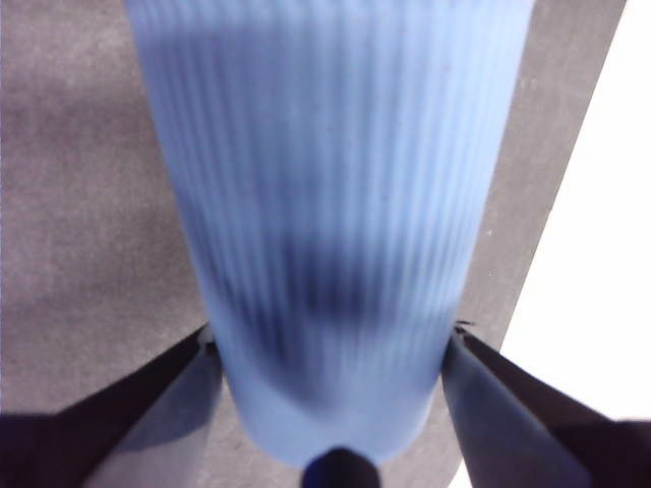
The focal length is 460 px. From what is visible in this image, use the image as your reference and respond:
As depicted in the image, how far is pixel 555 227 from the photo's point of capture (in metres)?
0.650

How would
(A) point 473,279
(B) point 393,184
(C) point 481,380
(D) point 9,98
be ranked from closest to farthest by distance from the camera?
(B) point 393,184 → (C) point 481,380 → (D) point 9,98 → (A) point 473,279

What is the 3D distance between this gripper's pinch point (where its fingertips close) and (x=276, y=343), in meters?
0.046

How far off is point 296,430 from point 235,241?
0.038 meters

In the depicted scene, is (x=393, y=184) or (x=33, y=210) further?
(x=33, y=210)

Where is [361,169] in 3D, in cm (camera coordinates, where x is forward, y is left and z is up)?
(6.8, -0.4, 1.1)

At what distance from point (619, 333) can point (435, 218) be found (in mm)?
668

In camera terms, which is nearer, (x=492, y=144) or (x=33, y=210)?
(x=492, y=144)

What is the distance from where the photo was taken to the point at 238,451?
0.175 feet

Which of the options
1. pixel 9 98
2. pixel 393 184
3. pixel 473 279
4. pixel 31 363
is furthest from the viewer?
pixel 473 279

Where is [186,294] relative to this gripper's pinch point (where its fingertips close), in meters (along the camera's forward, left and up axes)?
(0.115, 0.079, -0.002)

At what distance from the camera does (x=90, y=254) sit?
7.86 inches

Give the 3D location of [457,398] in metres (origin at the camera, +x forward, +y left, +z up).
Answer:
(0.101, -0.027, -0.034)

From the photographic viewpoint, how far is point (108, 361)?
22.9 cm

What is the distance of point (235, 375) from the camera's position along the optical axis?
0.341 ft

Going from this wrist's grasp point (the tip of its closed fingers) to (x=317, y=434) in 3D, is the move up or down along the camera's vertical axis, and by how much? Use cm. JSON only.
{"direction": "down", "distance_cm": 1.7}

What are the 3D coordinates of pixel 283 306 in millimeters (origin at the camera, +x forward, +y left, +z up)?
(83, 9, -12)

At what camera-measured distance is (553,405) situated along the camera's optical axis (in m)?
0.078

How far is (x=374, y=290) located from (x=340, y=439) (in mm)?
42

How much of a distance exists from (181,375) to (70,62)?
13.5cm

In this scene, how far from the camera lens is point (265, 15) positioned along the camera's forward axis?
0.057m

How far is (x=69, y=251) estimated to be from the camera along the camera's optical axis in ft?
0.631

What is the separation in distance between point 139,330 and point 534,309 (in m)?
0.612

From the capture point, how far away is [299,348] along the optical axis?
90mm

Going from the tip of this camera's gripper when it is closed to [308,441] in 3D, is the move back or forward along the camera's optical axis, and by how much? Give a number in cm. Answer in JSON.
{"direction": "back", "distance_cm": 3.2}

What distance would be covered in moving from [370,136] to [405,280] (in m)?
0.029

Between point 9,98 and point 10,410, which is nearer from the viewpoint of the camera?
point 9,98
